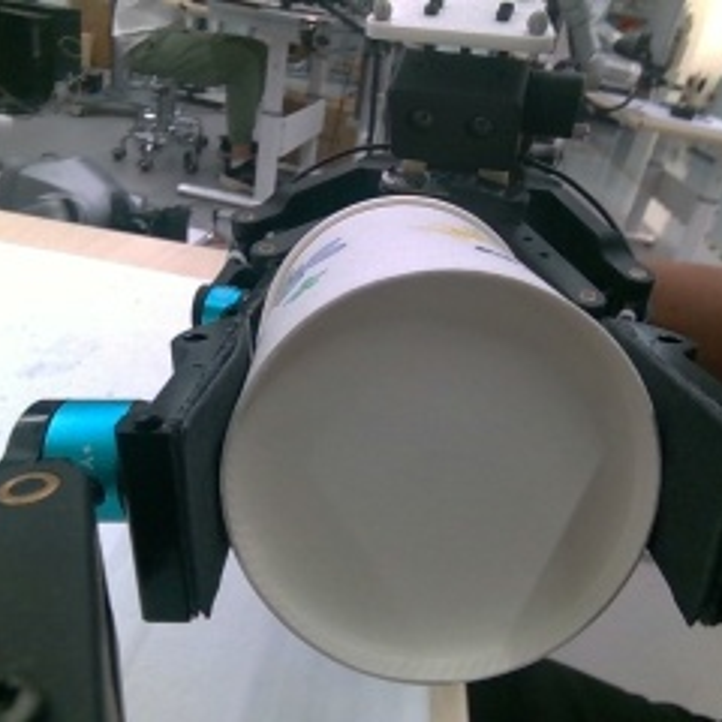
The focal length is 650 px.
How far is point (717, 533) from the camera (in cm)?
7.6
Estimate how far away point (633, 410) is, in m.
0.08
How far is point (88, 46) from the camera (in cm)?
460.8
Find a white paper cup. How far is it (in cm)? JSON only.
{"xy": [440, 458], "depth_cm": 8.3}
